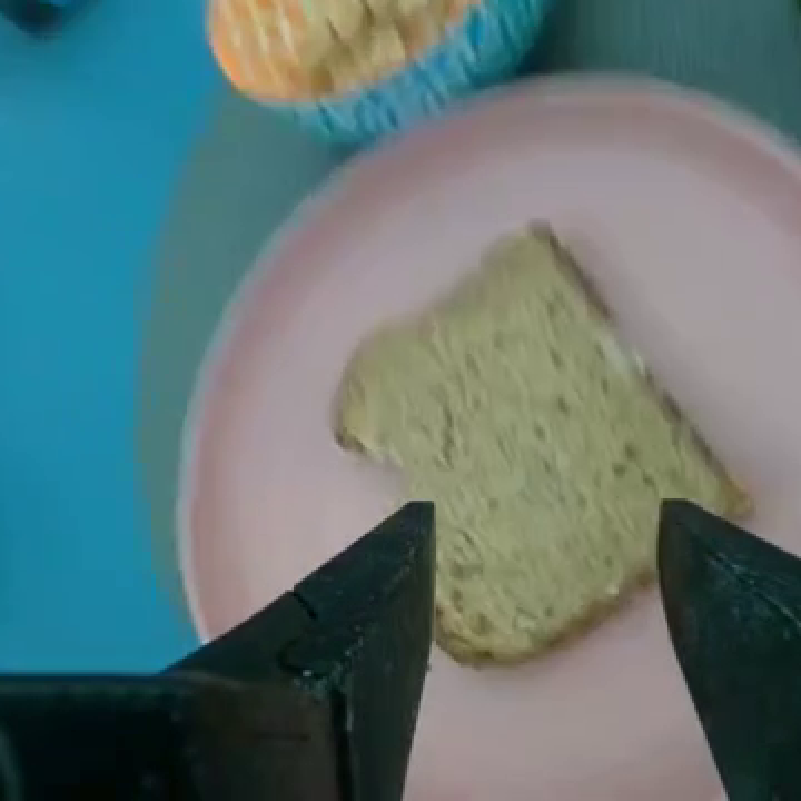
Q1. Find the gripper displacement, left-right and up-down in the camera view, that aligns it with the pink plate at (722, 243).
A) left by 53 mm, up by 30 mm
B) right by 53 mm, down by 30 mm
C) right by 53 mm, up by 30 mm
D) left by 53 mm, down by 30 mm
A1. C

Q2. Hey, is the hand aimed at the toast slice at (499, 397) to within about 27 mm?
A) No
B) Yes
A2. B

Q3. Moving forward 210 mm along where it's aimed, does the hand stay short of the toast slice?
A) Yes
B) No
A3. B

